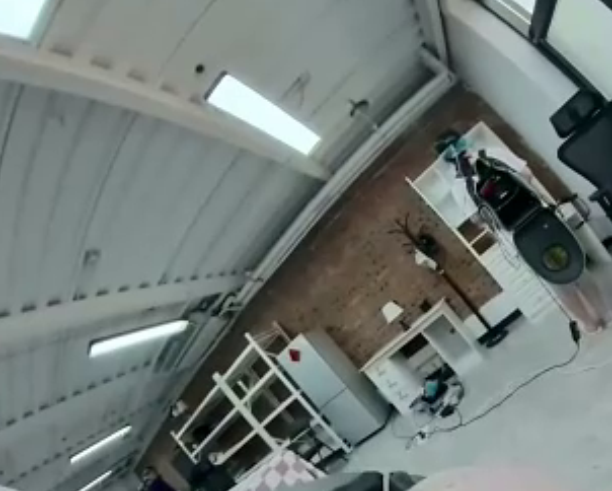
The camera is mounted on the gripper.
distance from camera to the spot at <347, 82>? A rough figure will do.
Approx. 313 centimeters.
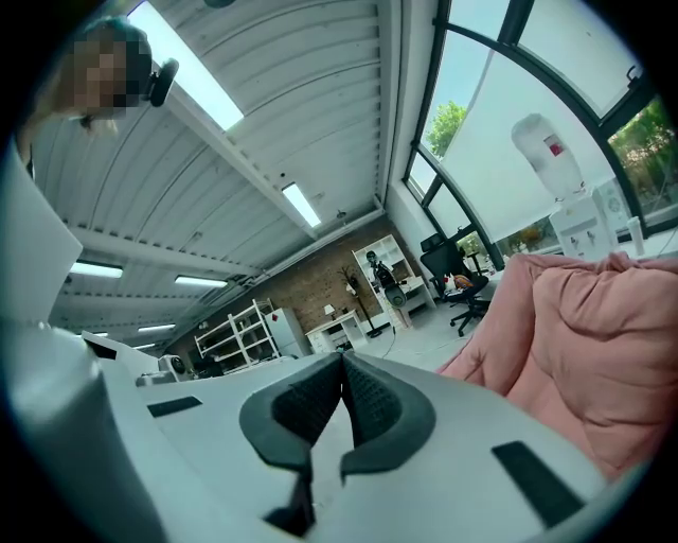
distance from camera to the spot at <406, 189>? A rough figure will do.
Approx. 304 centimeters.
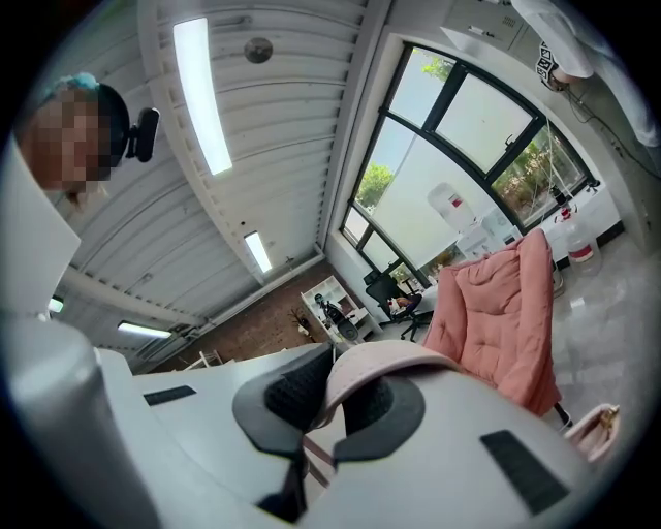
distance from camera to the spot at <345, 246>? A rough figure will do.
Approx. 393 centimeters.
